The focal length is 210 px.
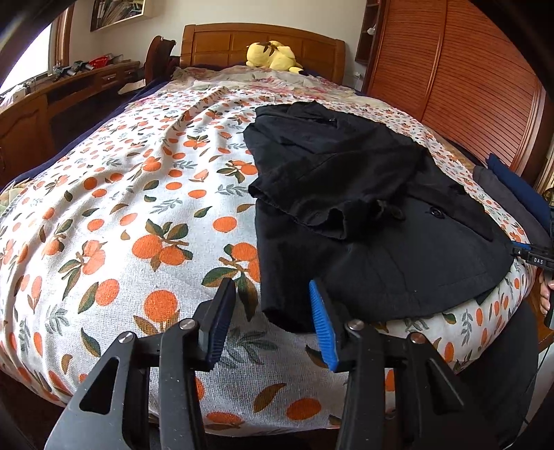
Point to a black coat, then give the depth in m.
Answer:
(362, 207), 0.170 m

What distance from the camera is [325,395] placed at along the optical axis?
0.304ft

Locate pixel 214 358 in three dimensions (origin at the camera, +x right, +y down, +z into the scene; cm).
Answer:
(-2.0, 4.4, 6.6)

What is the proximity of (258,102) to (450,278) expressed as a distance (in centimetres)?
65.4

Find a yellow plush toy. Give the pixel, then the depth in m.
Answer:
(274, 57), 1.218 m

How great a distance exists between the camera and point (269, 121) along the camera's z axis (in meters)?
0.362

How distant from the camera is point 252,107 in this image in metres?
0.520

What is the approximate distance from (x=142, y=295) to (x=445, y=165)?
0.775 metres

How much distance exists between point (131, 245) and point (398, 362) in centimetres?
17.9

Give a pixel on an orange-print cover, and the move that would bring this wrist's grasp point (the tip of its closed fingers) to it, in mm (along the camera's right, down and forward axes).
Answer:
[139,214], offset (-125, -54, 48)

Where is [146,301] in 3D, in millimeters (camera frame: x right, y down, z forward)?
(-74, 40, 108)

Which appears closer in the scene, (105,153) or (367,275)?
(367,275)

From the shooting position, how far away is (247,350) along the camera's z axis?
0.102 m

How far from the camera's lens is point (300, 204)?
0.623 ft

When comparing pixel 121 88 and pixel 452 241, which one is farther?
pixel 121 88

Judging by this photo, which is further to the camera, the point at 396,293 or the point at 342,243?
the point at 342,243

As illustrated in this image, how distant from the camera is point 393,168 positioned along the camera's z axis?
0.281m

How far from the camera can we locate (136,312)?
10.2 cm

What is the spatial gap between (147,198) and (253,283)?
6.17 inches

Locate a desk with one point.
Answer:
(52, 104)

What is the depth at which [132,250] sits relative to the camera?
136 mm

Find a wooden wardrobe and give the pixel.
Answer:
[468,79]
